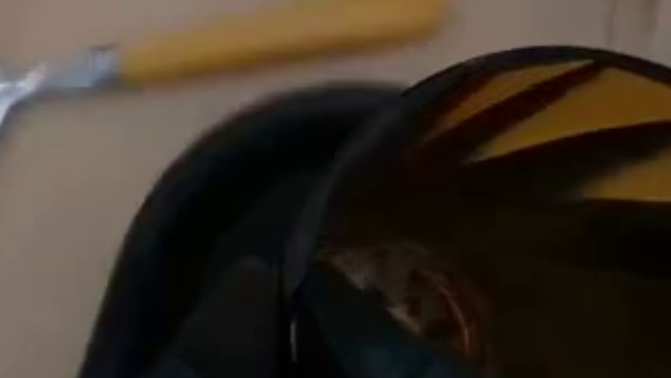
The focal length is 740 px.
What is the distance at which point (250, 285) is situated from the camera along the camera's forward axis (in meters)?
0.096

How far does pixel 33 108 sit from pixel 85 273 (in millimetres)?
52

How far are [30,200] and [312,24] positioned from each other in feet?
0.322

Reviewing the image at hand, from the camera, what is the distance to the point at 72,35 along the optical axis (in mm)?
213

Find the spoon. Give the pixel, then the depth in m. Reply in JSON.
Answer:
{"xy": [172, 51], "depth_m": 0.213}

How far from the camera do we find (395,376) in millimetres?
73

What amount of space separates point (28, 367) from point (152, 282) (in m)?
0.049

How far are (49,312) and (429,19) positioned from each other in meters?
0.141

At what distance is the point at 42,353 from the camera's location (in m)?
0.206

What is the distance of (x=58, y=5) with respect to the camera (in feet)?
0.700

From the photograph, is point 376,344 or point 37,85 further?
point 37,85

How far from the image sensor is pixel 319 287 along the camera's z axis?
0.315 ft

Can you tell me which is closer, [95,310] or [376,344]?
[376,344]

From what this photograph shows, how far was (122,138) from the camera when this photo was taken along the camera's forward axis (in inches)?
8.42

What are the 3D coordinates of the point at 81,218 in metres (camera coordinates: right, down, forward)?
(-0.075, 0.009, 0.210)

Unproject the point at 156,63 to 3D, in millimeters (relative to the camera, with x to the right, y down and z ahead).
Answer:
(-53, -37, 212)

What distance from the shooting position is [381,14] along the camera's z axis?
0.222 metres
